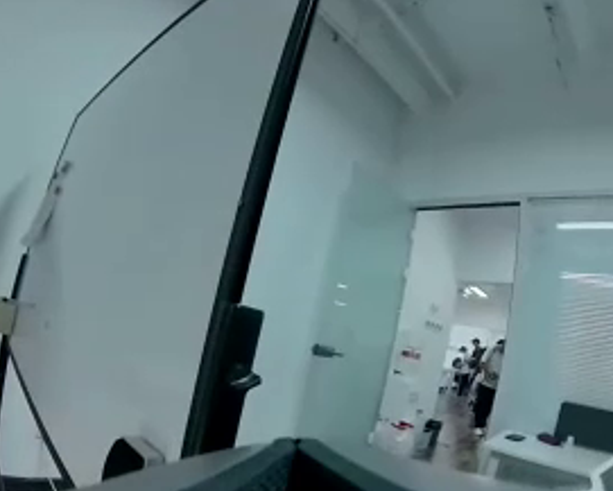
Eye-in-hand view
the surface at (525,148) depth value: 7.7 ft
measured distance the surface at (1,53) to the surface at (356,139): 7.6 ft
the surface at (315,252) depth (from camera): 7.5 ft
